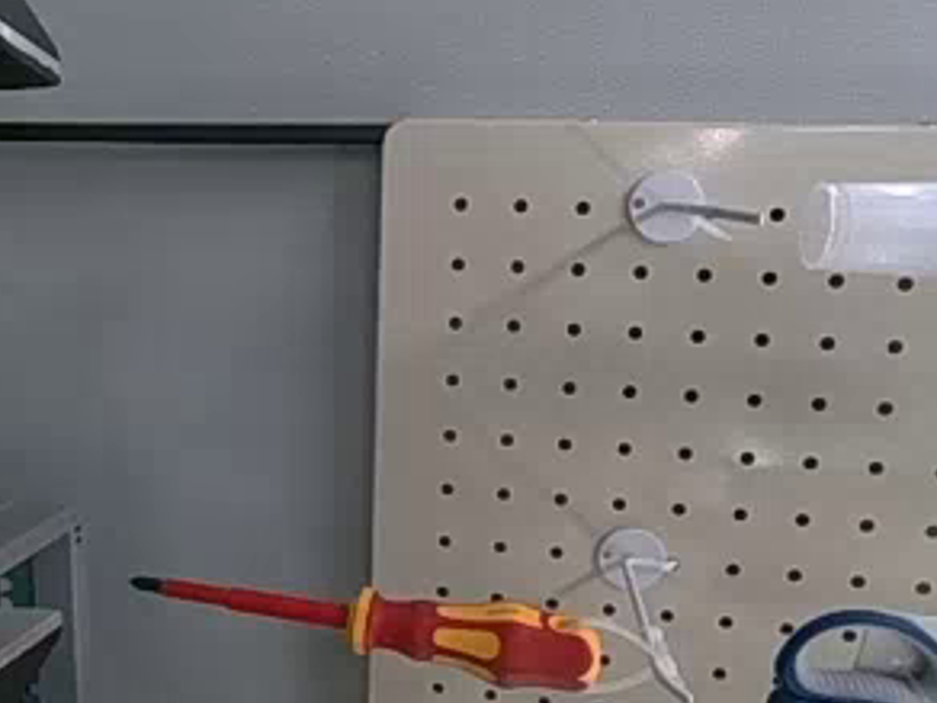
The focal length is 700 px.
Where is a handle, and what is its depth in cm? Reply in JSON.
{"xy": [524, 646], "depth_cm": 26.6}
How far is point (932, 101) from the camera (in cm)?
31.9
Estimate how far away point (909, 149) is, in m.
0.301
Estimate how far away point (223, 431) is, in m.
0.408
